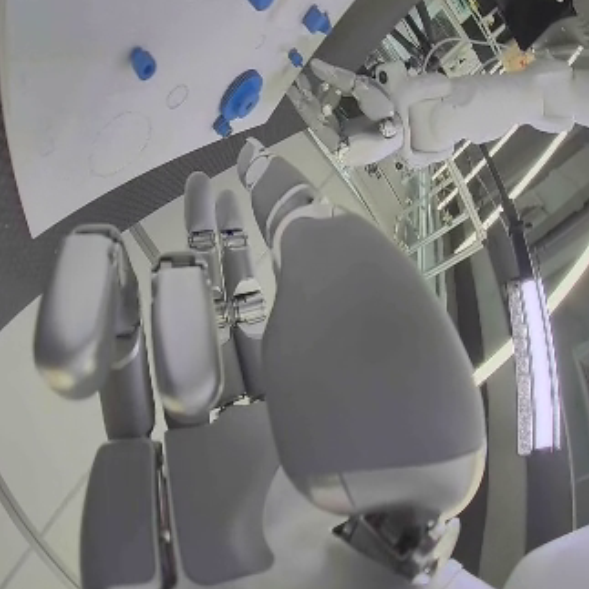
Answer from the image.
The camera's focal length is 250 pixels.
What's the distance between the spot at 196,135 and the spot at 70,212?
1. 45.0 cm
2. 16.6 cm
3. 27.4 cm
2. 16.6 cm
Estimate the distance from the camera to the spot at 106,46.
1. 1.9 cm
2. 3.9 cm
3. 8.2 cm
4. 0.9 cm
3. 8.2 cm
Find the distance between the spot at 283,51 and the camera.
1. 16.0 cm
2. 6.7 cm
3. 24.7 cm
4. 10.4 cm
3. 24.7 cm
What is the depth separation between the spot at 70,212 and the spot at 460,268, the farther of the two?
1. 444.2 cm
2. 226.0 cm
2. 226.0 cm
